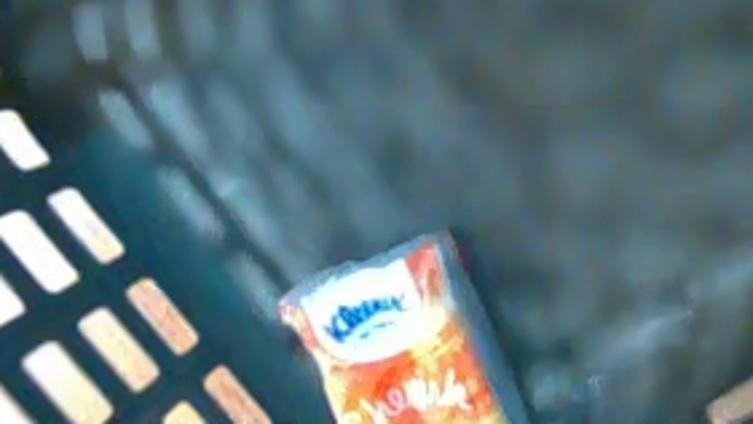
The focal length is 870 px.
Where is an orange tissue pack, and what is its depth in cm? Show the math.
Pixel: (403, 371)
Edge pixels: (332, 415), (494, 344)
Span in the image = sqrt((494 - 332)**2 + (415 - 344)**2) = 177 px
True span ~ 5.2 cm
Distance = focal length * true span / span in the image = 870 * 5.2 / 177 = 25.6 cm
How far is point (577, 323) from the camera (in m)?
0.265
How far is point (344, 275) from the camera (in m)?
0.252
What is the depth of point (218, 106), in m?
0.266
